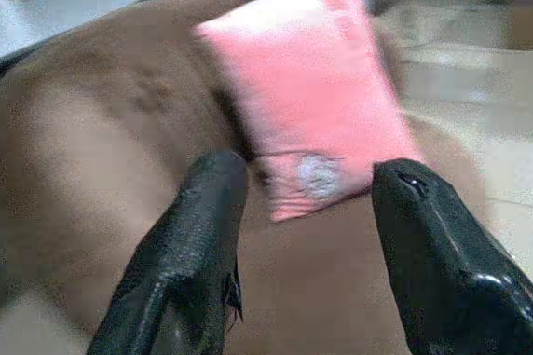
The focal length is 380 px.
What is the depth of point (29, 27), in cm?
87.4
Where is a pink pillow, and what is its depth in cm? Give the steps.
Location: (313, 89)
Opposite edges: (242, 113), (379, 59)
Apparent size = √((379 − 242)² + (113 − 59)²) = 147 px
Real size ≈ 24.9 cm
Depth = focal length × real size / apparent size = 380 × 24.9 / 147 = 64.4 cm
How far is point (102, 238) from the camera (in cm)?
45.6
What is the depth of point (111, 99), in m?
0.647
